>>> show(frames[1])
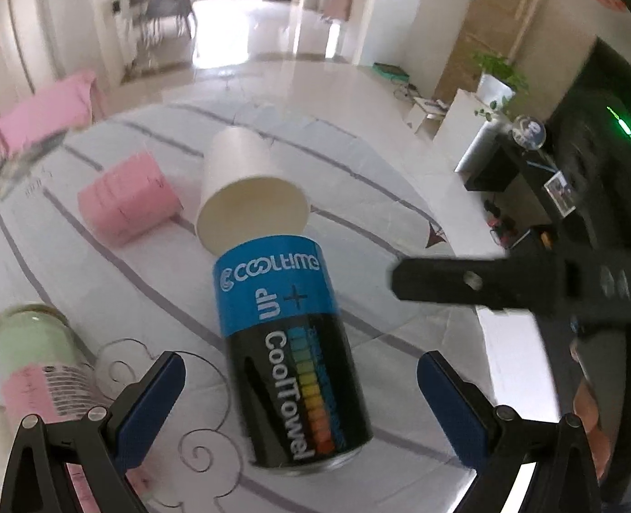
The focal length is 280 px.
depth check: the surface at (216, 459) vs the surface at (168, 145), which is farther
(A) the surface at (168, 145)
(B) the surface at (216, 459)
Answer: A
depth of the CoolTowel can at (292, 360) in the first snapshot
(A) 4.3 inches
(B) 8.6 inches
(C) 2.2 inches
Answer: A
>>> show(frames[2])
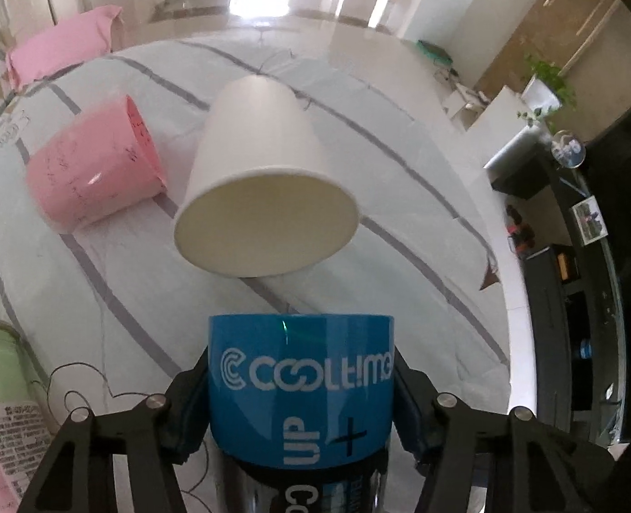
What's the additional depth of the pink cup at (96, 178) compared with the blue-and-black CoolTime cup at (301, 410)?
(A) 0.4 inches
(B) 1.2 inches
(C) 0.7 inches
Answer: B
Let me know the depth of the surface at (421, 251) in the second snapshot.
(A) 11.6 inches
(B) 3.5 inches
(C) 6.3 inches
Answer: C
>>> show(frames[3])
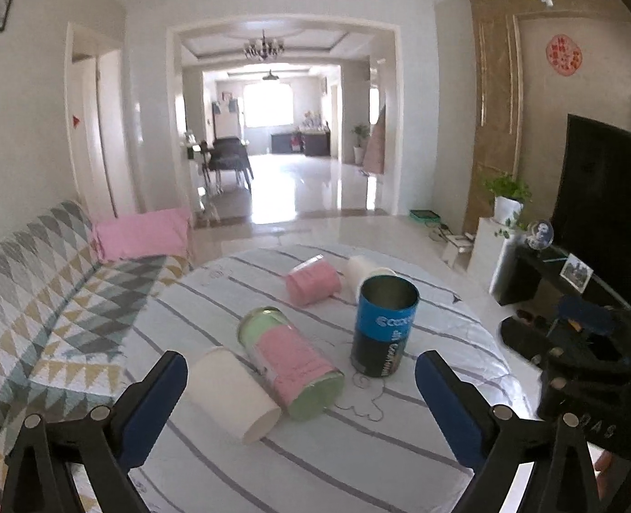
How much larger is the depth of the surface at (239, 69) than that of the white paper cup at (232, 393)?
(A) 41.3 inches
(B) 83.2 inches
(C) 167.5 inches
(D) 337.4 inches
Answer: C
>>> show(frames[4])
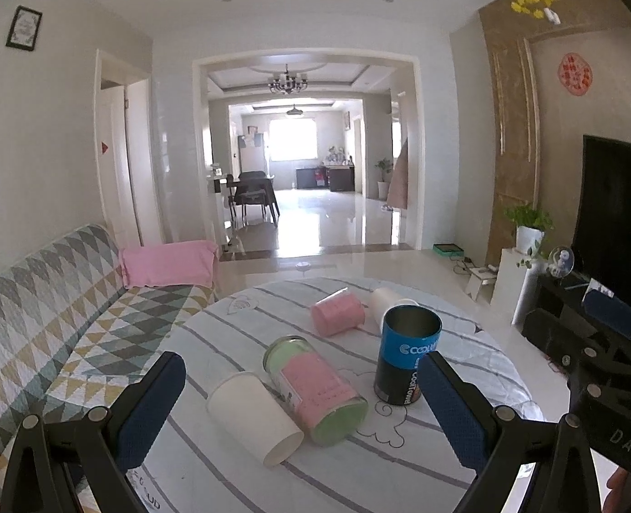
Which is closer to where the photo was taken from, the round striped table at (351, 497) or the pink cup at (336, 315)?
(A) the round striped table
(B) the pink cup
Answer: A
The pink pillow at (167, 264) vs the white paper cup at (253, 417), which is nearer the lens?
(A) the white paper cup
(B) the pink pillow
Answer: A
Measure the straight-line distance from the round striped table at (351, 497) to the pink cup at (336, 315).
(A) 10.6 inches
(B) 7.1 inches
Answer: A
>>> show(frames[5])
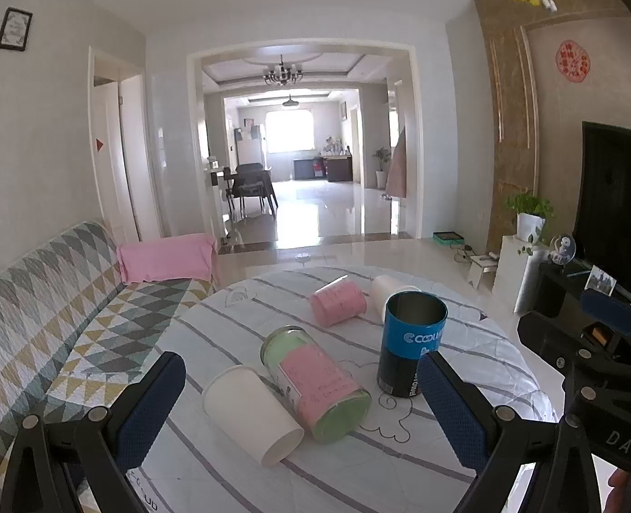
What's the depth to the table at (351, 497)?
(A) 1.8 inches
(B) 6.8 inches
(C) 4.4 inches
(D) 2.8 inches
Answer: B
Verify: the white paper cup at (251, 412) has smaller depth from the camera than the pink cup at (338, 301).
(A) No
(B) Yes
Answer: B
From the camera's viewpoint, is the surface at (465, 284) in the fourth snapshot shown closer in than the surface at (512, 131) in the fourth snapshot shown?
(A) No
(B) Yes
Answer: A
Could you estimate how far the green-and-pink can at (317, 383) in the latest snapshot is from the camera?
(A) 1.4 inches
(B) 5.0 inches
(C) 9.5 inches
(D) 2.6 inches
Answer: C
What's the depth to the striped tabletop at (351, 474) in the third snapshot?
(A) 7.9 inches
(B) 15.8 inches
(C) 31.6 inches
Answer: A
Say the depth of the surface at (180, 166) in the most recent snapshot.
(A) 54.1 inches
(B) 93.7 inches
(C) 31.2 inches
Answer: B
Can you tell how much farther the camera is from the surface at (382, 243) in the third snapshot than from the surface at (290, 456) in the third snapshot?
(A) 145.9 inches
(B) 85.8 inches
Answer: B
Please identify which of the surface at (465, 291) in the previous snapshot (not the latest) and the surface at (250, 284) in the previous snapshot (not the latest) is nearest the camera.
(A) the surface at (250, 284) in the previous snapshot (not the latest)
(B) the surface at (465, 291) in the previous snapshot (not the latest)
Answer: B
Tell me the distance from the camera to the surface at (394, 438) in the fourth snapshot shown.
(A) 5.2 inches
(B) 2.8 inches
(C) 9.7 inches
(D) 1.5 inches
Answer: C
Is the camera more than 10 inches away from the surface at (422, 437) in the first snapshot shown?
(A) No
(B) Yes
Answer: A
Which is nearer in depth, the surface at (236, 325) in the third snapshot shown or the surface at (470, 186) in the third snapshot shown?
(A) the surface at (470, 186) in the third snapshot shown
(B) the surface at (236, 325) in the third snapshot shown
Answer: B
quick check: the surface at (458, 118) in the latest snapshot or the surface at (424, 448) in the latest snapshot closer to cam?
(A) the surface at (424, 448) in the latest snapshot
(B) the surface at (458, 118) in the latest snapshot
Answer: A
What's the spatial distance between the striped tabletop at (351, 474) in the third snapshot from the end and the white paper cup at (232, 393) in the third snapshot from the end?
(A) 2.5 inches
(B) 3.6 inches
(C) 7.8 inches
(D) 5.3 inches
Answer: D
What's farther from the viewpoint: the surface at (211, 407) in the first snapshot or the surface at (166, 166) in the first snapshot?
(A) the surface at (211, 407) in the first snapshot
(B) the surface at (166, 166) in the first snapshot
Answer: B
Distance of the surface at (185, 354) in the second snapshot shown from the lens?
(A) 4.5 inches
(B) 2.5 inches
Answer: A
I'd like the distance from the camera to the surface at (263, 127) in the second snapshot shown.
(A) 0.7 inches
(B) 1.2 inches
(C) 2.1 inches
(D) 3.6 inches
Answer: D
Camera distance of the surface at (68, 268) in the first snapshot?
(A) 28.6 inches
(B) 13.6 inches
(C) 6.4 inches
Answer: C
